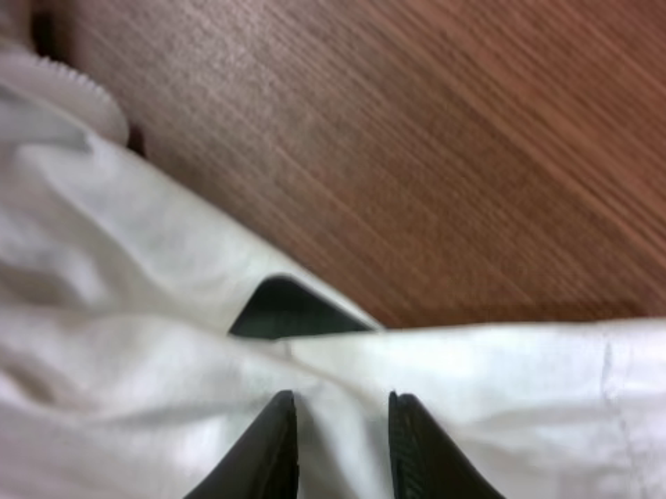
[request] Estimate the real-world distance between the point at column 285, row 68 and the point at column 365, row 143. A rough figure will do.
[reply] approximately 3 centimeters
[request] What distance separates the point at column 444, row 329 from the camera? A rough figure will do.
[reply] approximately 12 centimeters
[request] At what distance from the camera does the point at column 577, row 160 appear? A rough figure will do.
[reply] approximately 12 centimeters
[request] Along the viewing direction, how far away is the point at column 285, row 68? A rough figure will do.
[reply] approximately 13 centimeters
